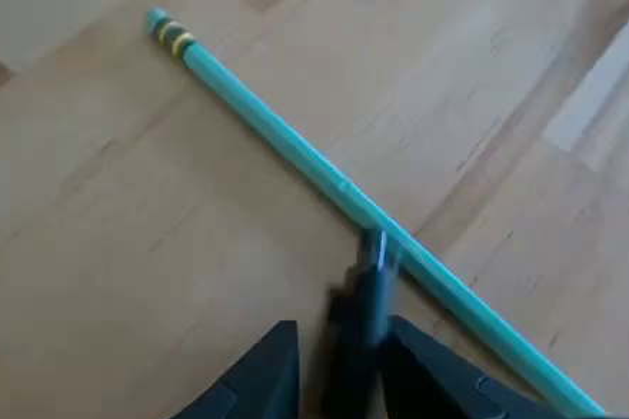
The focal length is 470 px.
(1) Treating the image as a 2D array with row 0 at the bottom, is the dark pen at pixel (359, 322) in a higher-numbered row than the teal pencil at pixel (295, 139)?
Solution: no
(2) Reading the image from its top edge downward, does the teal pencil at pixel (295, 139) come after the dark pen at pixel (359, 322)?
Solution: no
